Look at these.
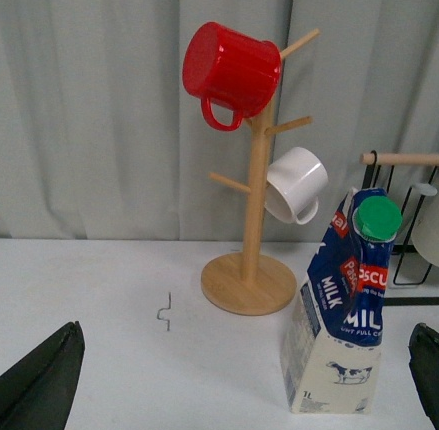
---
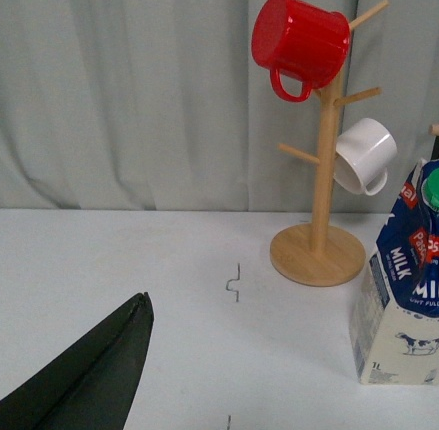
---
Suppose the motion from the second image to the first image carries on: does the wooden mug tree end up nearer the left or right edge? Left
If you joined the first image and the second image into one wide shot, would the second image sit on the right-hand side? No
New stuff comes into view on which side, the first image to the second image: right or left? Left
